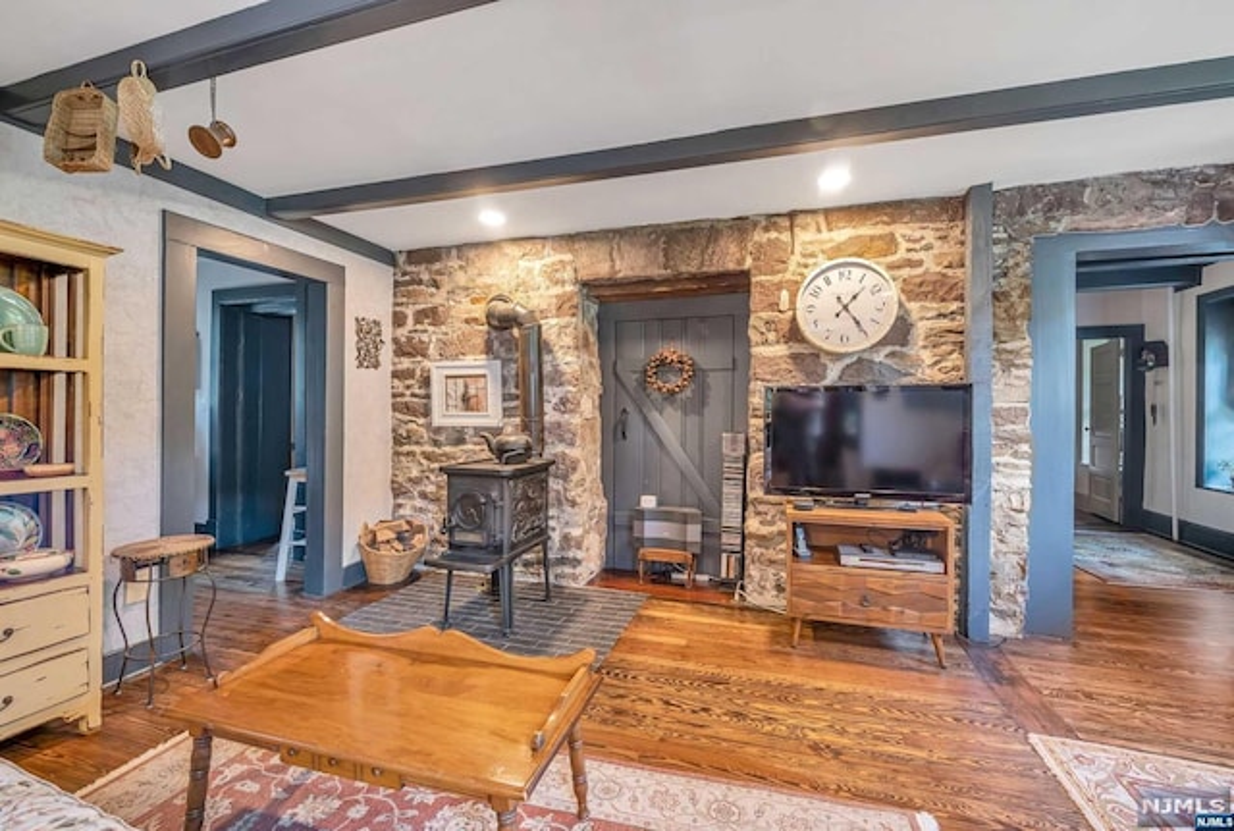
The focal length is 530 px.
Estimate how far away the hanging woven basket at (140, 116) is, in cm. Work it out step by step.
Opposite edges: (142, 61), (164, 169)
Actual size: about 35.0 cm
Size in pixels = sqrt((164 - 142)^2 + (169 - 61)^2) = 110 px
Distance from the camera = focal length * actual size / size in pixels = 530 * 35.0 / 110 = 168.6 cm
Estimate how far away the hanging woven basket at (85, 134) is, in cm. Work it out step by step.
Opposite edges: (83, 84), (83, 173)
Actual size: about 29.6 cm
Size in pixels = 173 - 84 = 89 px
Distance from the camera = focal length * actual size / size in pixels = 530 * 29.6 / 89 = 176.3 cm
